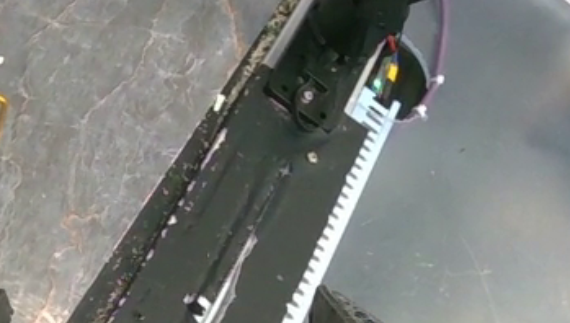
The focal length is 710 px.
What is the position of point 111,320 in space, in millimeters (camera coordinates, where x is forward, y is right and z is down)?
(470, -120, 110)

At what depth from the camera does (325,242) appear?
22.74 inches

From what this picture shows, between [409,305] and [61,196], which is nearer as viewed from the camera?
[61,196]

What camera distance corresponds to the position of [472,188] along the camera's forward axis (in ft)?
2.226

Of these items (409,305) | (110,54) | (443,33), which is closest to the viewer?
(110,54)

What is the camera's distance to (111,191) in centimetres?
50.8

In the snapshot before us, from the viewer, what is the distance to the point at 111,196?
507mm

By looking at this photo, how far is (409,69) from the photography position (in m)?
0.696

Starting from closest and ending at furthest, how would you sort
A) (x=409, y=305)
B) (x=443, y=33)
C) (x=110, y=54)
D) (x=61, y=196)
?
(x=61, y=196) → (x=110, y=54) → (x=409, y=305) → (x=443, y=33)

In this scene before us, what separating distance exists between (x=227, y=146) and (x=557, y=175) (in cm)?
35.3

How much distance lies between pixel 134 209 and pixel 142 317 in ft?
0.264

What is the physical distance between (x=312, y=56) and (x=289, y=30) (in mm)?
35

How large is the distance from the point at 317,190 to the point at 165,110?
0.141 metres

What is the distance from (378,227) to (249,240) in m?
0.123

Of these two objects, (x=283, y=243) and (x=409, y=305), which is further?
(x=409, y=305)

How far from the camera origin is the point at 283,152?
23.32 inches

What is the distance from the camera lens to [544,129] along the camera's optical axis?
756 millimetres

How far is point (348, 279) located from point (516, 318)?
0.170 meters

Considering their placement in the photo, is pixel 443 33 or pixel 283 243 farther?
pixel 443 33

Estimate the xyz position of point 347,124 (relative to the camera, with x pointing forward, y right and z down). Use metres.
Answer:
(0.636, 0.050, -0.031)

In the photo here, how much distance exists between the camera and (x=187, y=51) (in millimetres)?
589

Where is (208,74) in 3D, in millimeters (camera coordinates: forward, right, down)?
(590, -66, -72)

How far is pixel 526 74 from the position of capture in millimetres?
777
